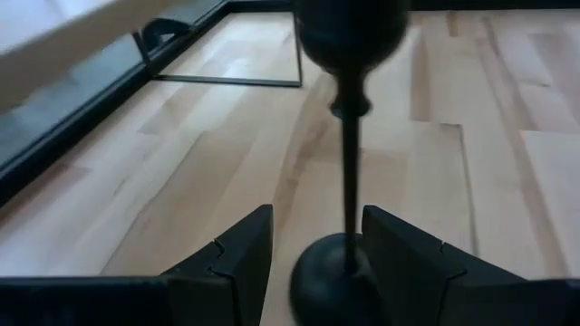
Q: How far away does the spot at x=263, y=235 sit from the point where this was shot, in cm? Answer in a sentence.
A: From where the picture was taken, the spot at x=263, y=235 is about 8.4 cm away.
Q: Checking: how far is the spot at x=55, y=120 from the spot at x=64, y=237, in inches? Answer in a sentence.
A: The segment joining the spot at x=55, y=120 and the spot at x=64, y=237 has a length of 5.8 in.
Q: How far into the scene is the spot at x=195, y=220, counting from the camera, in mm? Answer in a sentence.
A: Seen from the camera, the spot at x=195, y=220 lies at a depth of 232 mm.
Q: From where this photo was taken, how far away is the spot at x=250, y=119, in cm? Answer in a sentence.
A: The spot at x=250, y=119 is at a depth of 32.7 cm.
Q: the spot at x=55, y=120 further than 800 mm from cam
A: no
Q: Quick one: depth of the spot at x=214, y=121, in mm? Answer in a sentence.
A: From the viewpoint of this photo, the spot at x=214, y=121 is 330 mm away.
